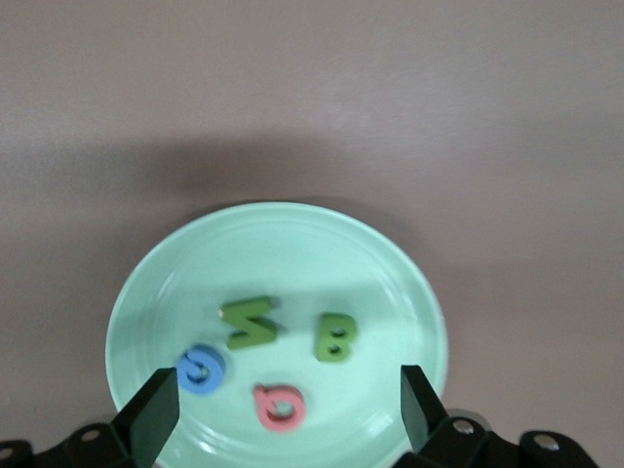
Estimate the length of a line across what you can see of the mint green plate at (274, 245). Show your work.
Actual size ≈ 19.1 cm
Opposite edges: (107, 334), (447, 334)
Size in pixels = 447 - 107 = 340 px
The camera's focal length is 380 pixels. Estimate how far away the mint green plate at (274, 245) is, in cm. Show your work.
Depth = focal length * actual size / size in pixels = 380 * 19.1 / 340 = 21.3 cm
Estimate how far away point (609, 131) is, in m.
0.218
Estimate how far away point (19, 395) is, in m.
0.244
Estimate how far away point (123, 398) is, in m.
0.221
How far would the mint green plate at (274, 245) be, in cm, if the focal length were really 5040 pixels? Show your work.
Depth = focal length * actual size / size in pixels = 5040 * 19.1 / 340 = 283.1 cm
